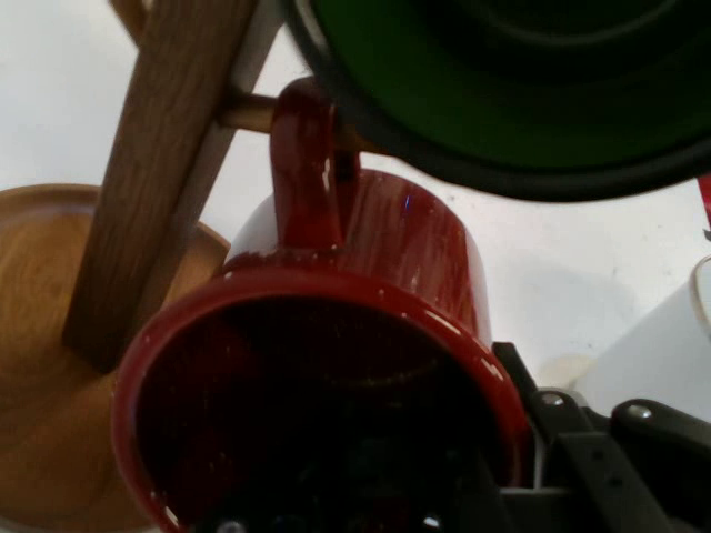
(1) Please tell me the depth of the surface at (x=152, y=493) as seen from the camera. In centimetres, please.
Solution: 15.1
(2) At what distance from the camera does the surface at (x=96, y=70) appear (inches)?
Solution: 14.5
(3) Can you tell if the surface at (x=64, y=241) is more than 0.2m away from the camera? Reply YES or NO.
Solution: YES
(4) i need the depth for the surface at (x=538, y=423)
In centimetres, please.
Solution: 13.0
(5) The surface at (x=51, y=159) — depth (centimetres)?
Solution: 31.5
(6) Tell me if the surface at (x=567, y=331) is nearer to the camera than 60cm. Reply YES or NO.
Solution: YES
